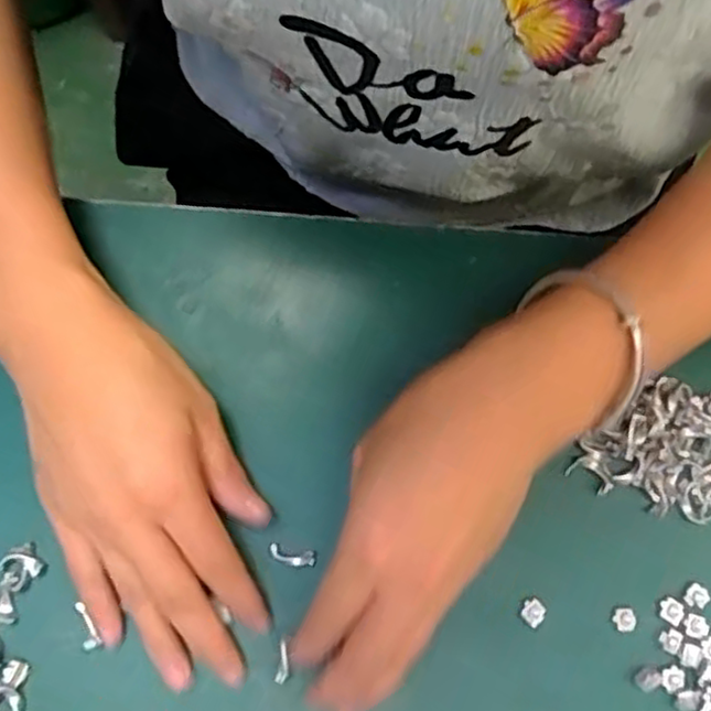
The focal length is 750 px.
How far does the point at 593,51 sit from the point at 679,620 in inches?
9.19

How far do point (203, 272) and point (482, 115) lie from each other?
15.9 cm

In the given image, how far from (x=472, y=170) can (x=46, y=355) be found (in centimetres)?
18.2

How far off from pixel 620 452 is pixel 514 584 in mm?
73

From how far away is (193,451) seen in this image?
293 mm

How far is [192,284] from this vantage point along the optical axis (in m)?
0.35

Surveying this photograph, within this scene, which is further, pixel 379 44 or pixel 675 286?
pixel 675 286

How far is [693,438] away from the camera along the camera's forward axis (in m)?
0.32

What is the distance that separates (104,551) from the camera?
0.30 m

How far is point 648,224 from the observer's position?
299 mm

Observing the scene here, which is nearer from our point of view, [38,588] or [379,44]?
[379,44]

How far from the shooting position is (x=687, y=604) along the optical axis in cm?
31.5

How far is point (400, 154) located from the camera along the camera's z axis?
0.996ft

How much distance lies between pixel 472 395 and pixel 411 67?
113 millimetres

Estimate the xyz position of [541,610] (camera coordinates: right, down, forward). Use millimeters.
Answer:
(78, 105, 315)

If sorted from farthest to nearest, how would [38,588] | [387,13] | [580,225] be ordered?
[580,225]
[38,588]
[387,13]

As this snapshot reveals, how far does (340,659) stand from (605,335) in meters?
0.15

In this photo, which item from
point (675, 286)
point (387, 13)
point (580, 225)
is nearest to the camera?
point (387, 13)

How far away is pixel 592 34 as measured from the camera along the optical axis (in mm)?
201

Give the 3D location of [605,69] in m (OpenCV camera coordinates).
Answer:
(0.074, -0.085, 0.216)

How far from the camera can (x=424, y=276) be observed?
346 mm

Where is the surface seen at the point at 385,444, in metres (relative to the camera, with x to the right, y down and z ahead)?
(0.011, 0.032, 0.272)
